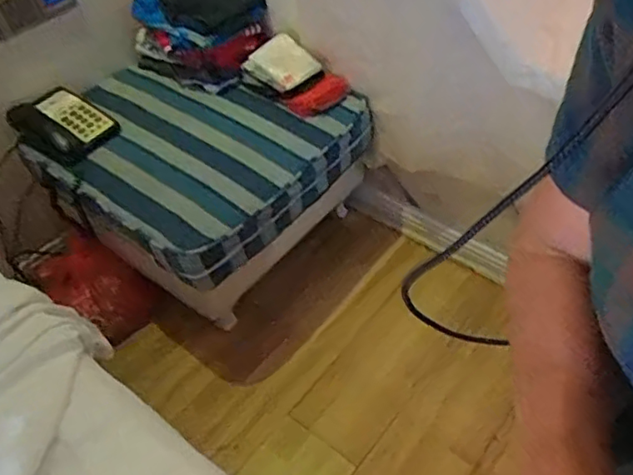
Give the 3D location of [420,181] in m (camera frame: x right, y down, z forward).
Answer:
(0.253, -0.137, 1.421)

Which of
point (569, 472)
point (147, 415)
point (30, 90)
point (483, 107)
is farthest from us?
point (30, 90)

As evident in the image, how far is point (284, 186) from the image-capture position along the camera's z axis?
4.342ft

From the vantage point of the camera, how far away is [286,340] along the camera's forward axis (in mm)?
1638

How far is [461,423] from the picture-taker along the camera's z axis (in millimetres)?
1321

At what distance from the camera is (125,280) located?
62.44 inches

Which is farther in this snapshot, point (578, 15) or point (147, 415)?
point (578, 15)

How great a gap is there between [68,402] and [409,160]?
35.68 inches

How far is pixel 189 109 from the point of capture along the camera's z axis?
155.5 centimetres

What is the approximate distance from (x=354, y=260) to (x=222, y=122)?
23.58 inches

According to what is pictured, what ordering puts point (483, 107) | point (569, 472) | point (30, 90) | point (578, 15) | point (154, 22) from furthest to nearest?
1. point (30, 90)
2. point (154, 22)
3. point (483, 107)
4. point (578, 15)
5. point (569, 472)

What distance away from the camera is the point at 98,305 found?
1.564 metres

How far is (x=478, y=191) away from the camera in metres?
1.394

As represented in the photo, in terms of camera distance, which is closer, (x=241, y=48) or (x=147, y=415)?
(x=147, y=415)

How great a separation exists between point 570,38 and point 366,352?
852 mm

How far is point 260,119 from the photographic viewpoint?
1454mm

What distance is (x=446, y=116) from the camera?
133.0 centimetres

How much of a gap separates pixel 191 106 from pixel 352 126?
0.445m

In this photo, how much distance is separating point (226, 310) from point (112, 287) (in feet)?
1.059

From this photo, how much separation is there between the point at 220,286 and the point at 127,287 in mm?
341

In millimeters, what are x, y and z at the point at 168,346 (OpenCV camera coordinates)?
(-381, 281, 1554)

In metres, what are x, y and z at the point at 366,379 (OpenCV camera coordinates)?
(0.123, 0.344, 1.422)

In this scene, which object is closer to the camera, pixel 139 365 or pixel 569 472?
pixel 569 472
